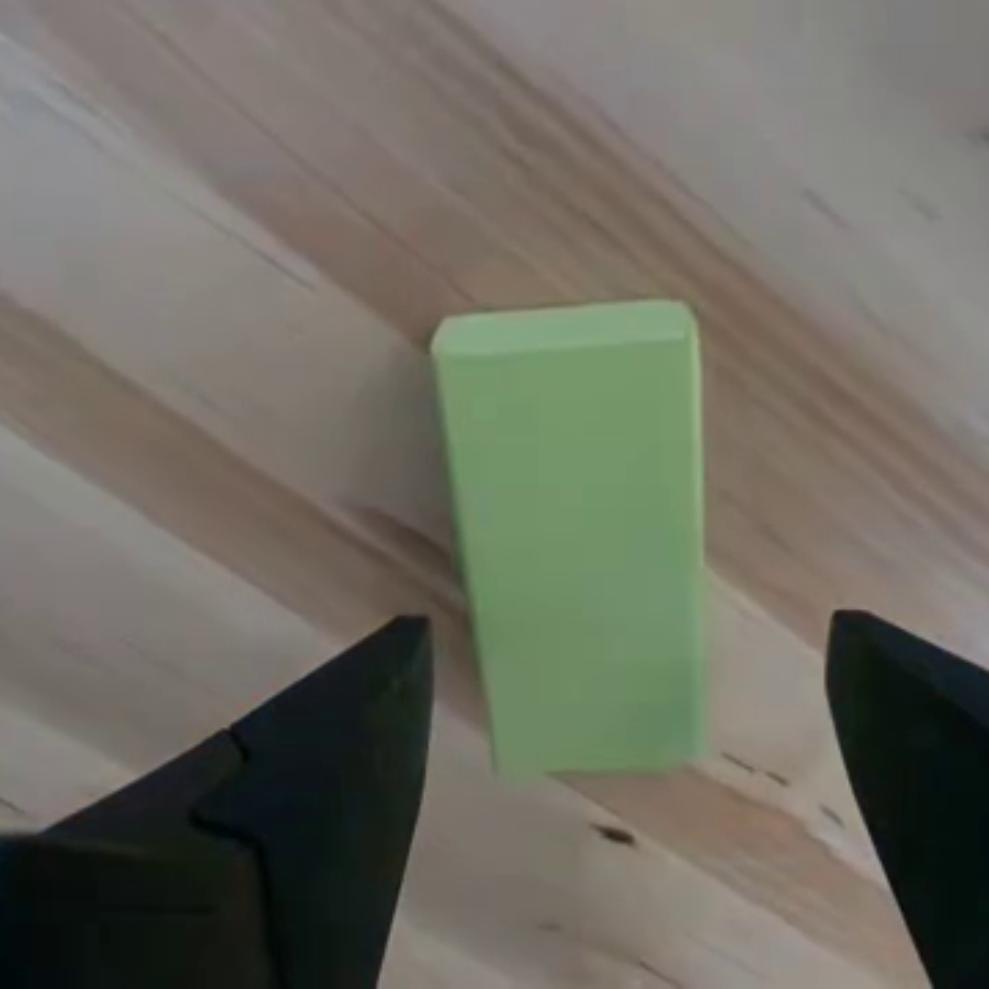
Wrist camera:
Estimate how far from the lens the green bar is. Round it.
about 11 cm

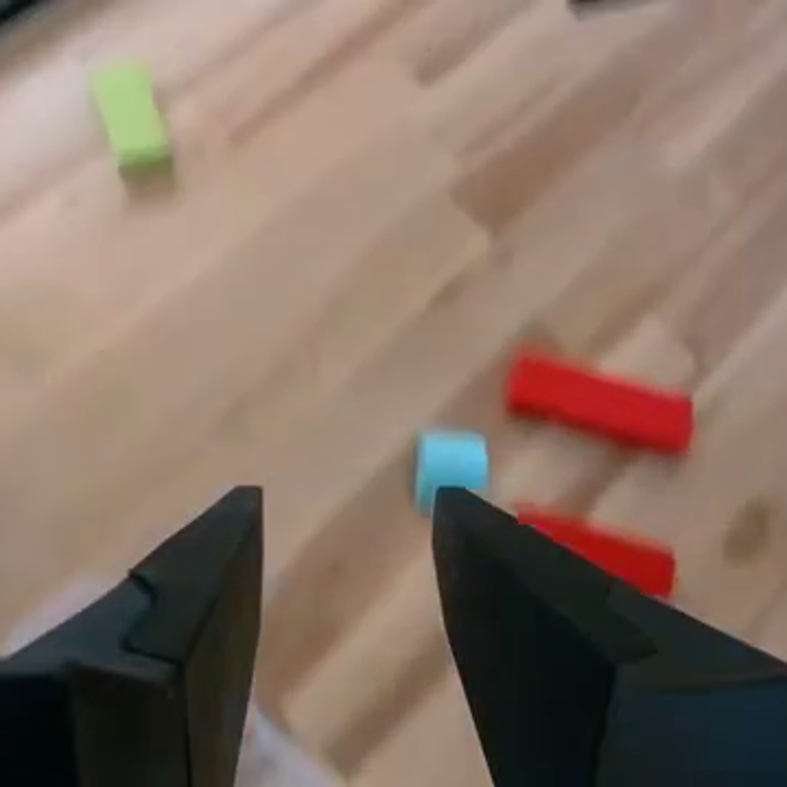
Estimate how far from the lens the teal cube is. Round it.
about 33 cm

